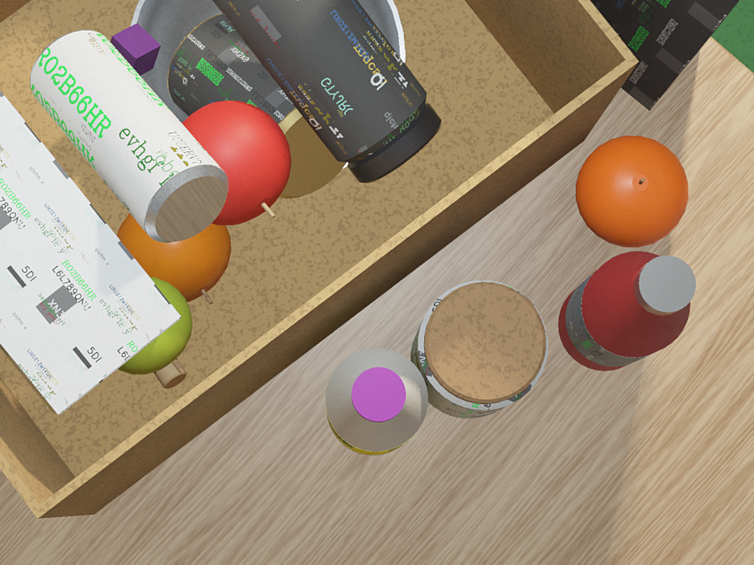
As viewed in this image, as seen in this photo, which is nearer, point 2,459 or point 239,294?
point 2,459

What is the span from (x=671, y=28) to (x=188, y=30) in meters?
0.33

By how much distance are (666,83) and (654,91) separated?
0.03 meters

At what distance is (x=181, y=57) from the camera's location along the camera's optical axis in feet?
3.69

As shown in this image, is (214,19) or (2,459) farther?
(214,19)

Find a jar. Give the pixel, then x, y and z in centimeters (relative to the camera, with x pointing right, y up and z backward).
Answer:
[480, 348], at (5.9, -3.8, -103.6)

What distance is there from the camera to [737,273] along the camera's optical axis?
1.19 m

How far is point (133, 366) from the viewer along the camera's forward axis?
1074 millimetres

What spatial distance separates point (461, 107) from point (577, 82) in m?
0.12

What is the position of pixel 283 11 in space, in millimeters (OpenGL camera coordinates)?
(-52, 150, -1007)

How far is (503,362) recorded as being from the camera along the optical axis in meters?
1.03

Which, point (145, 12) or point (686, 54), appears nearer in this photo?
point (686, 54)

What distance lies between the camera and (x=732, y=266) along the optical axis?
1.19 m

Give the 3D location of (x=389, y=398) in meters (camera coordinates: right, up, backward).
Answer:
(0.007, -0.064, -1.000)

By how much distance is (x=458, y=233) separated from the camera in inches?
45.83

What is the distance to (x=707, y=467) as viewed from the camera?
3.854 ft

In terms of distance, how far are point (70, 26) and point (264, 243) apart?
19.3 cm

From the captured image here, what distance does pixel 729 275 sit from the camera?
3.903 ft

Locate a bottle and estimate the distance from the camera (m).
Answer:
(375, 401), 1.000 m
